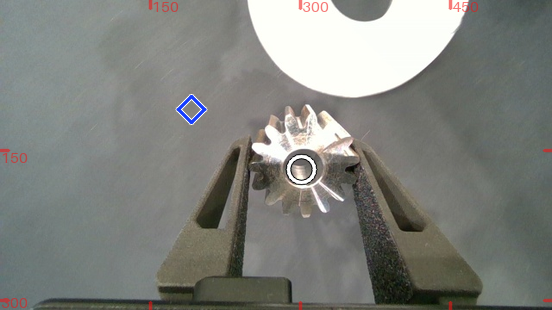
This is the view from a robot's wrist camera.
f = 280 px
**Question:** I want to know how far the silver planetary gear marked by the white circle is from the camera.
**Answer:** The camera is 12 cm from the silver planetary gear marked by the white circle.

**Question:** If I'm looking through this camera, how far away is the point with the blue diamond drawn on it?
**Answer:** The camera is 19 cm from the point with the blue diamond drawn on it.

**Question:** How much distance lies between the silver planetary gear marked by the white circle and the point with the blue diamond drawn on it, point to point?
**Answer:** It comes to 11 cm.

